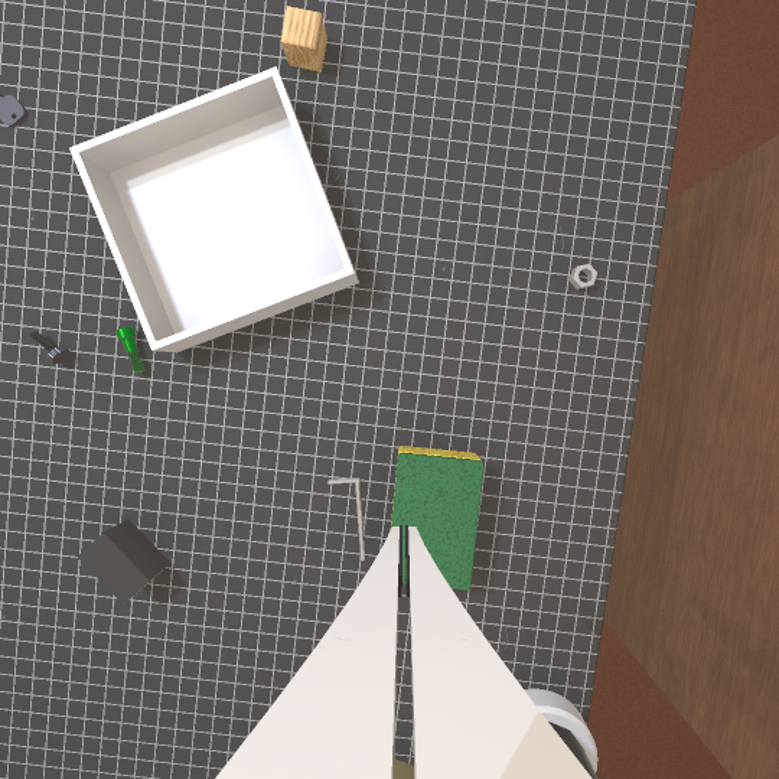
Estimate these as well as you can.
gripper pushed 80 mm where it points... still short of the block seen at x=123, y=560? (Y/N)
Answer:
Y
Which is closer to the gripper's fingertips, the bolt seen at x=130, y=346 or the cube seen at x=303, y=38?
Answer:
bolt
Before grasping the nut seen at x=587, y=271, what lateral and vertical alignment move is needed in millimetres? Just the number. Count left and up as positive.
Answer:
-140, 128
How much higher or lower than the tool line is the bolt seen at x=52, y=349, as seen by the wrist camera in millimetres? Just the number. Count up as positive.
Answer:
68
Which way, up or down in the wrist camera picture, should the jaws move so they point straight at the block seen at x=123, y=560?
Answer:
down
Say whether the sponge seen at x=440, y=507 is less than 120 mm from the pincer tips. (Y/N)
Answer:
N
I'm trying to aim at the tray seen at x=215, y=214 — tell me the sideways and up/down shift. Measure in millimetres. Just the number. Count left and up as positive.
Answer:
143, 172
how much left or right till im lined up with the bolt seen at x=52, y=349
Measure in millimetres. Just the number. Use signs: + is left.
Answer:
263
